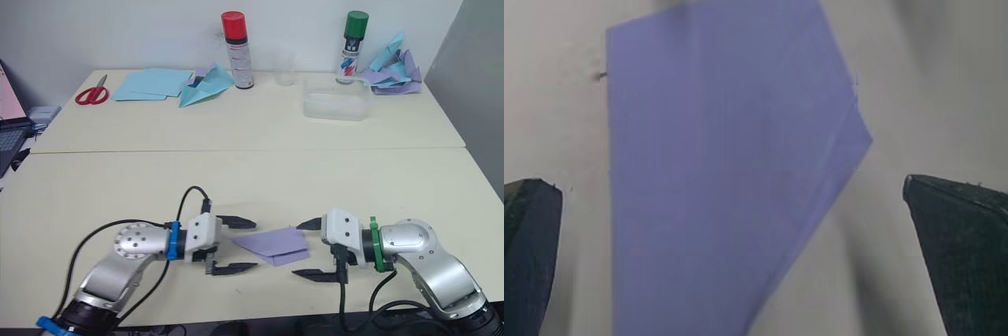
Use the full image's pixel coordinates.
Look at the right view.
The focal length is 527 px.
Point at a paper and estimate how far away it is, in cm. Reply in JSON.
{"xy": [725, 204], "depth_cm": 13.6}
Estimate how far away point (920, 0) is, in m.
0.179
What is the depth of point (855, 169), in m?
0.136
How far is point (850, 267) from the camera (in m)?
0.123
